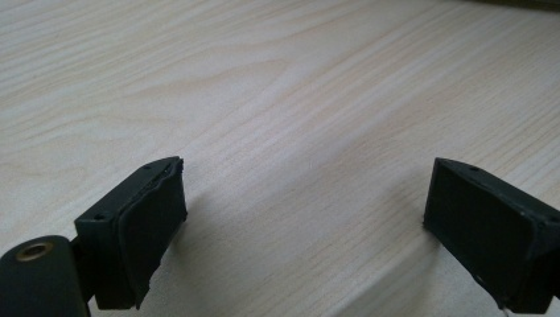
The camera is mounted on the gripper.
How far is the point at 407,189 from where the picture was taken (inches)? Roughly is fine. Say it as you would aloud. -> four inches
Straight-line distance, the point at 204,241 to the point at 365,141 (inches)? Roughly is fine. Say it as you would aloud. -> three inches
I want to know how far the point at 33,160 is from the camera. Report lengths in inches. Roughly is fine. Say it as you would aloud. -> four inches
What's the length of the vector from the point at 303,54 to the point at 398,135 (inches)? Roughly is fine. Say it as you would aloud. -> two inches
